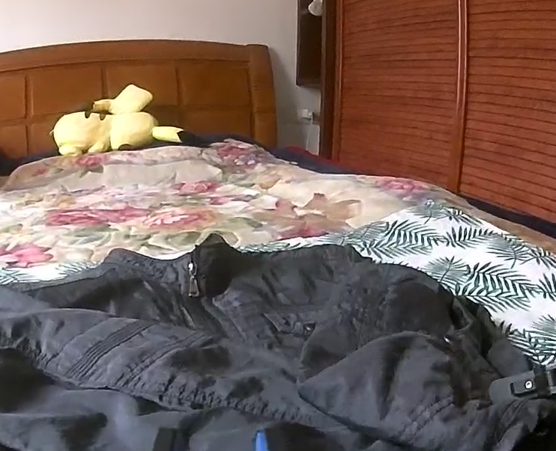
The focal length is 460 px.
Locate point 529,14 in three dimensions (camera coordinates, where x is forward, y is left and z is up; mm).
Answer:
(912, -610, 542)

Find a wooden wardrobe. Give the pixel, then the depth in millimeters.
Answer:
(527, 16), 916 millimeters

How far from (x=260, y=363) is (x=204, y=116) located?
168.2cm

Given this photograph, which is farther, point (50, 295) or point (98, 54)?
point (98, 54)

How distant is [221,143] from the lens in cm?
174.6

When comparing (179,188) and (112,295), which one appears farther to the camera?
(179,188)

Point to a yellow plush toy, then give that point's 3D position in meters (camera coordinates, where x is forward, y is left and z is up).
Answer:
[115, 128], at (1.594, 0.577, 0.376)

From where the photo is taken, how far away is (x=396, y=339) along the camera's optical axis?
0.31 meters

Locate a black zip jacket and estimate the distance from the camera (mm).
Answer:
(228, 352), 362 mm

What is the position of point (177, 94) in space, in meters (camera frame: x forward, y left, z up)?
(1.860, 0.401, 0.565)

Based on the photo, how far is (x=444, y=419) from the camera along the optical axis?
0.25m

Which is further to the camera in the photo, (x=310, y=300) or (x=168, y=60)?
(x=168, y=60)

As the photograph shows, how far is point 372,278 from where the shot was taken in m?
0.51

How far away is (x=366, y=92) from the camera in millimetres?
1600

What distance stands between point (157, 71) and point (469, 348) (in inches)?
69.22

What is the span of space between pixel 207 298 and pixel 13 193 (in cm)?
99.0

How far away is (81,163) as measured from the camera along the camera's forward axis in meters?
1.45

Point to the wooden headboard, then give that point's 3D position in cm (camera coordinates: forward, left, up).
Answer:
(100, 90), at (172.1, 69.0, 57.5)

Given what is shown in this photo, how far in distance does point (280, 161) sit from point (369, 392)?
1.49m

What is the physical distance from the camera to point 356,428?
273 millimetres

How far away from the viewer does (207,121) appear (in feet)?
6.29
